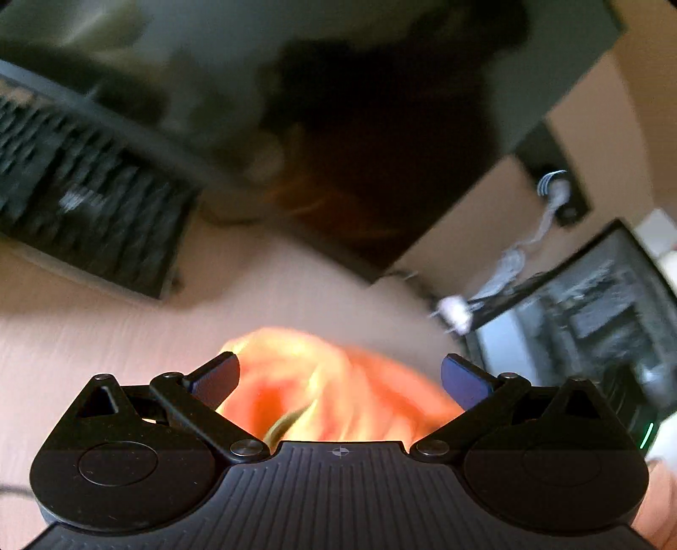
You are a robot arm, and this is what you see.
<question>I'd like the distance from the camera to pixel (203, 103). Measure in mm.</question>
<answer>196 millimetres</answer>
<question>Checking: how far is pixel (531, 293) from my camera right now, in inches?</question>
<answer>20.6 inches</answer>
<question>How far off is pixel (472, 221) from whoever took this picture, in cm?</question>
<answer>50.4 centimetres</answer>
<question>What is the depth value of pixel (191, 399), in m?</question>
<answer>0.079 metres</answer>
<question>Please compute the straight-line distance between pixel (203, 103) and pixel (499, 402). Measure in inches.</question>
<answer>10.0 inches</answer>
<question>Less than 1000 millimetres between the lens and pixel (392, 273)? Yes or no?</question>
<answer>yes</answer>
